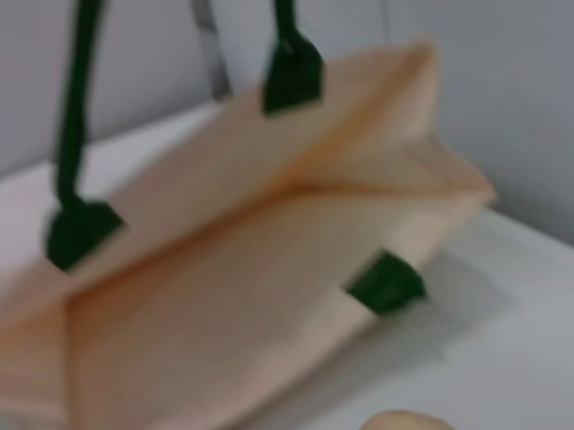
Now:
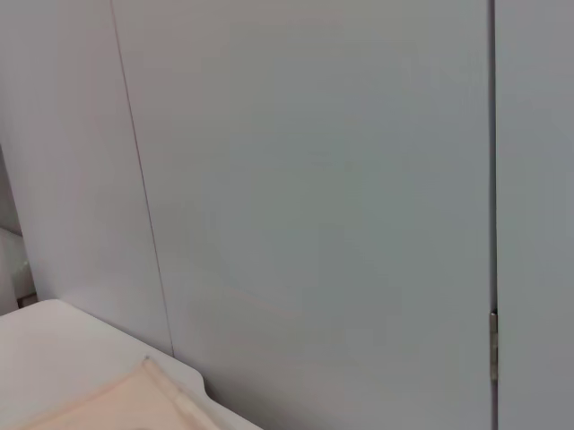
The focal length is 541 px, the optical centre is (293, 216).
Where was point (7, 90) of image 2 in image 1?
out of view
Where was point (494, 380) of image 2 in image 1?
out of view
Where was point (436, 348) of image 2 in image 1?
out of view
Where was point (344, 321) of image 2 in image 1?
out of view
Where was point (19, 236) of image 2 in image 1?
[213, 31]
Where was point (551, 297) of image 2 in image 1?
out of view
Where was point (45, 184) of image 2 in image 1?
out of view
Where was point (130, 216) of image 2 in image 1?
out of view
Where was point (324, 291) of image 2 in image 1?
out of view
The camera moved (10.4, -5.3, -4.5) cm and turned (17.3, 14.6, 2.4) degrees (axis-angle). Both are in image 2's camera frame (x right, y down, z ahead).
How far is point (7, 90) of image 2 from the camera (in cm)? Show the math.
Same point in image 1: out of view, so can't triangulate
Estimated depth ≈ 81.9 cm
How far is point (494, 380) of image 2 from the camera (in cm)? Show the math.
Same point in image 1: out of view, so can't triangulate
Estimated depth ≈ 35.4 cm
